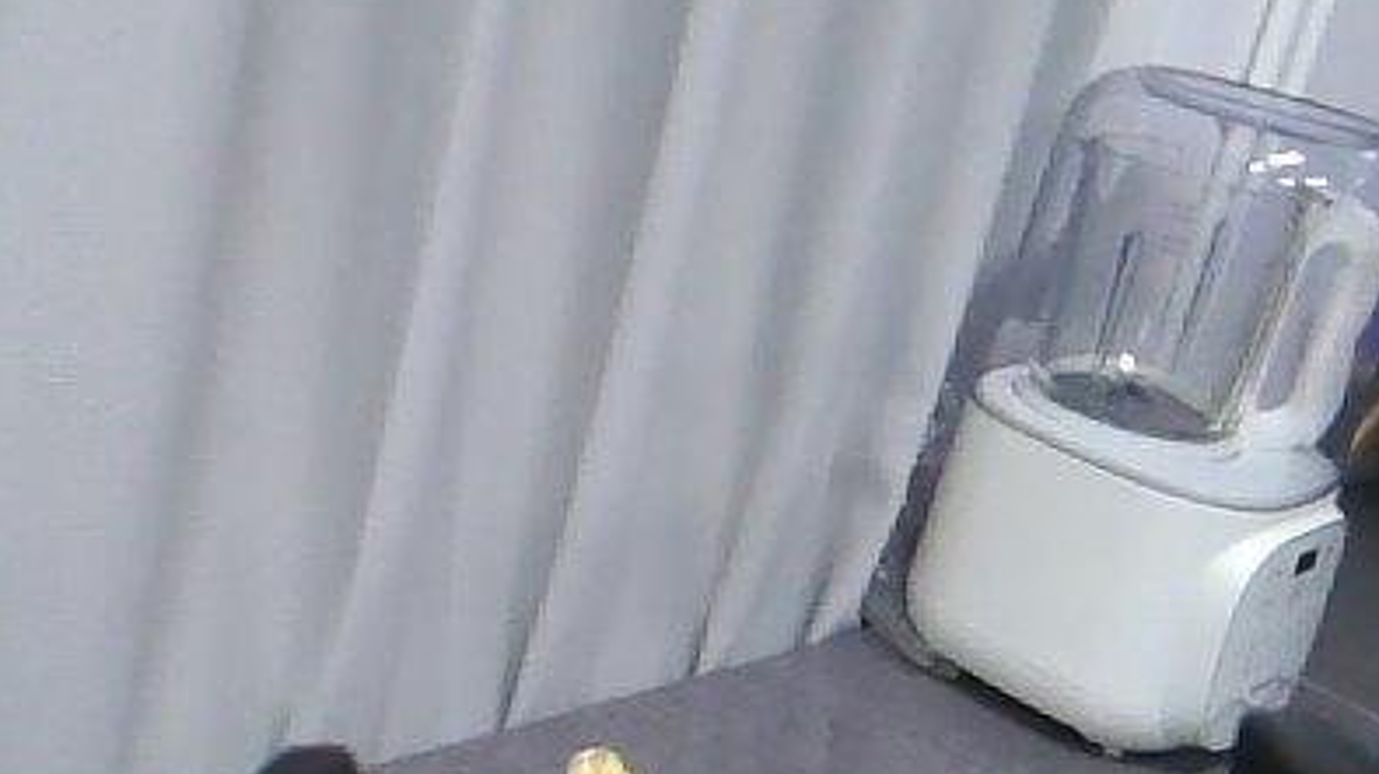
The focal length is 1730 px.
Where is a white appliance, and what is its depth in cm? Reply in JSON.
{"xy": [1132, 537], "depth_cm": 92.0}
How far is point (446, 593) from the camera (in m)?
0.806
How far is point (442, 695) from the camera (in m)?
0.824
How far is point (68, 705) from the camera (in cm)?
65.3
